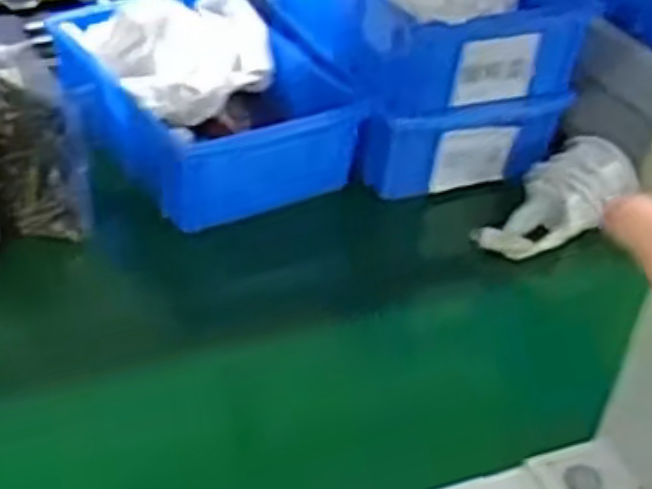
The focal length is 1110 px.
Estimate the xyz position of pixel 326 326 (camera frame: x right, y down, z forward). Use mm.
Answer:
(0, 61, 839)

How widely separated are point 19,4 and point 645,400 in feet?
1.988

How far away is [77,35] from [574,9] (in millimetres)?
318

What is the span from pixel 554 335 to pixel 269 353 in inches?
9.20

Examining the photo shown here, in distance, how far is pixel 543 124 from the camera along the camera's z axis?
751mm

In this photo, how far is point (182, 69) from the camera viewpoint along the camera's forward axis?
737 mm

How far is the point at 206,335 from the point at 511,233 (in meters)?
0.274

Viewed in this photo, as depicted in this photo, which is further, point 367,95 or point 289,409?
point 289,409

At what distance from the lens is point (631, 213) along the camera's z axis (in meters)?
0.359

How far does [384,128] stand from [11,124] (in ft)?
0.775

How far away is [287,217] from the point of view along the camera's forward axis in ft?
2.710

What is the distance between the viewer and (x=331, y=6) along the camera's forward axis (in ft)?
2.443

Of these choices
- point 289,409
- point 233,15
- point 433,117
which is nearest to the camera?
point 433,117

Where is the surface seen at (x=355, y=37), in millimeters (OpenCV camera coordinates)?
(18, -132, 721)

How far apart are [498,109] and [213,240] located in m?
0.244

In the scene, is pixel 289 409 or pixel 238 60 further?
pixel 289 409

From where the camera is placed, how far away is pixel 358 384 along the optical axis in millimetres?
840

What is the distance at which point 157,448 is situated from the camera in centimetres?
87.7

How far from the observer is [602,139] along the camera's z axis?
73.9cm

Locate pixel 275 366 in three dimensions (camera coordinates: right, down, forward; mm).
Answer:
(-40, 95, 867)

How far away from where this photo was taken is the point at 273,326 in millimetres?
858

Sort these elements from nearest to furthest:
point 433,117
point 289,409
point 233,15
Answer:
point 433,117 → point 233,15 → point 289,409

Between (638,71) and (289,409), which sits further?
(289,409)
